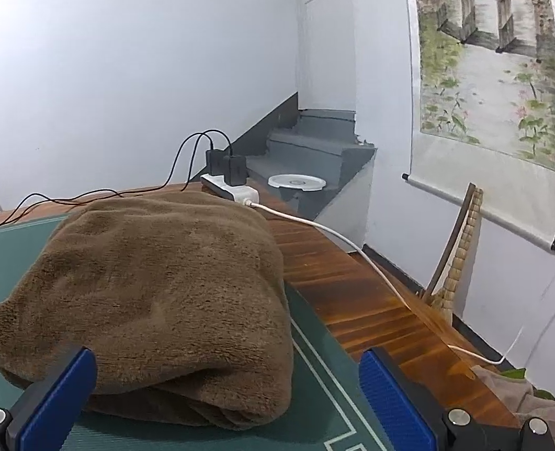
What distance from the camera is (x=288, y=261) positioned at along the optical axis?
443mm

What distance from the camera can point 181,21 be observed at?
1813mm

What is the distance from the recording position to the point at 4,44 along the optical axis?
1299 millimetres

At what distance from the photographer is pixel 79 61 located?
161.1 cm

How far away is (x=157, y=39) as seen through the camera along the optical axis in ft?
5.871

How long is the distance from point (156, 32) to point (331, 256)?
6.781 ft

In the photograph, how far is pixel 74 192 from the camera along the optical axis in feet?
6.137

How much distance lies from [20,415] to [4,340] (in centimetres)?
16.7

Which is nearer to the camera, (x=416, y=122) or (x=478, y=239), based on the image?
(x=478, y=239)

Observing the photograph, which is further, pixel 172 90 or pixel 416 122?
pixel 172 90

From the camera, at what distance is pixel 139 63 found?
1795mm

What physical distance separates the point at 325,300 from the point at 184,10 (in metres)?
2.232

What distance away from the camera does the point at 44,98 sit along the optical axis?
1579 millimetres

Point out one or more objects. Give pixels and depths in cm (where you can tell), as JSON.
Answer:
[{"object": "white power strip", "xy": [228, 188], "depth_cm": 70.0}, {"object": "folded brown fleece garment", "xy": [160, 301], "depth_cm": 20.6}, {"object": "landscape scroll painting", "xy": [484, 44]}, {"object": "white cable", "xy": [371, 262]}]

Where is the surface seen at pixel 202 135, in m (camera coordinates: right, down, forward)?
(-0.508, -0.636, 2.153)

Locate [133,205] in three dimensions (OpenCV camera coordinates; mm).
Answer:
(-145, -22, 303)

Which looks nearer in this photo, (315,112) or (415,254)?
(415,254)

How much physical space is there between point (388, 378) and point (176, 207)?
268mm
